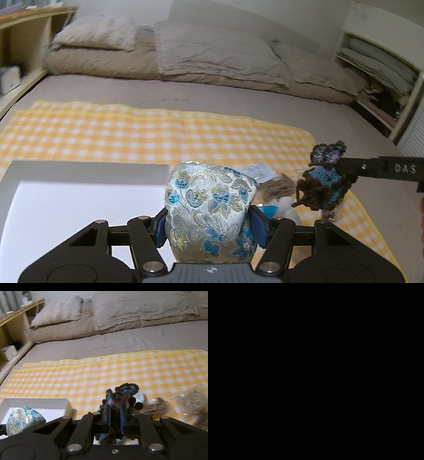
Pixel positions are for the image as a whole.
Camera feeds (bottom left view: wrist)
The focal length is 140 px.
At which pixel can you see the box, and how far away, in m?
(39, 404), 0.445 m

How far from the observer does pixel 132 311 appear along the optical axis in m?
0.780

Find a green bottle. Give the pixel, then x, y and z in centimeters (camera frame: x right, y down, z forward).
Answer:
(25, 291), at (-76.9, -77.9, 97.2)

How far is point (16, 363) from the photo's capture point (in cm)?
78.1

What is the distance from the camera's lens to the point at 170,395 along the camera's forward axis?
374 mm

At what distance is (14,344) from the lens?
96.1 centimetres

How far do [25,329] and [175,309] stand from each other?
108.7cm

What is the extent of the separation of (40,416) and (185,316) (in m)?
0.919

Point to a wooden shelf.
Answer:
(0, 324)

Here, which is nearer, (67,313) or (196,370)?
(196,370)

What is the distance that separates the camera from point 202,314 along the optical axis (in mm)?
683

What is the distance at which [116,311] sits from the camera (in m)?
0.799

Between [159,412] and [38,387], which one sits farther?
[38,387]

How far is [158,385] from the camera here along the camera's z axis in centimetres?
41.6

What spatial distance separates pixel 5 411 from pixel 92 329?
0.676m

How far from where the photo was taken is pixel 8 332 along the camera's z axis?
3.111 ft

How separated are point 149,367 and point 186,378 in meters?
0.142

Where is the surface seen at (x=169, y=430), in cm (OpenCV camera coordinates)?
(3.6, 3.1, 6.7)

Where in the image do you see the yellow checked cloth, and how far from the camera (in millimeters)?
(94,372), 558 millimeters

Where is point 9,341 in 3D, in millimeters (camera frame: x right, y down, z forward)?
(-828, -285, 974)
